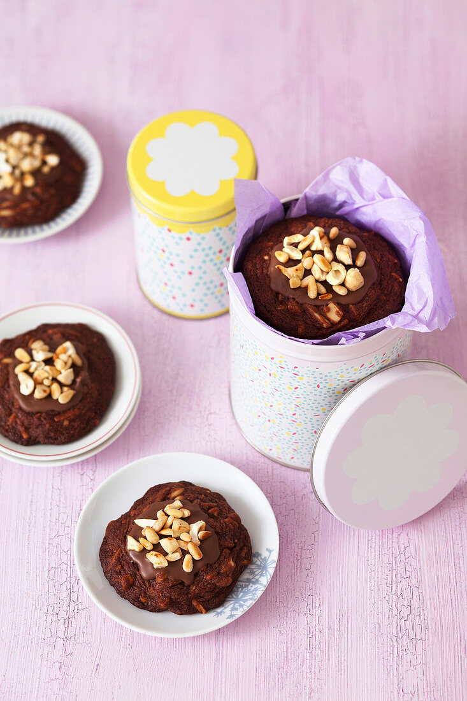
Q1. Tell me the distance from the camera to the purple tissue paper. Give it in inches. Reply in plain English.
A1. The depth is 27.7 inches.

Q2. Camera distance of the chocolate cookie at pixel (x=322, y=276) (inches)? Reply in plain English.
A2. It's 26.3 inches away.

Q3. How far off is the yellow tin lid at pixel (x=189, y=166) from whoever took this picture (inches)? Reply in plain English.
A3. Depth: 30.2 inches.

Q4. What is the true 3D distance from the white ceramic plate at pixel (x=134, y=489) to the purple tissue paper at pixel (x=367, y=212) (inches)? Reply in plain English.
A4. I'd say 9.1 inches.

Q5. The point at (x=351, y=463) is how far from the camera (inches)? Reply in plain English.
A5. Estimated at 26.9 inches.

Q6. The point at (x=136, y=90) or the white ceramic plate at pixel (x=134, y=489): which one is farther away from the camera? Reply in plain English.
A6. The point at (x=136, y=90) is deeper.

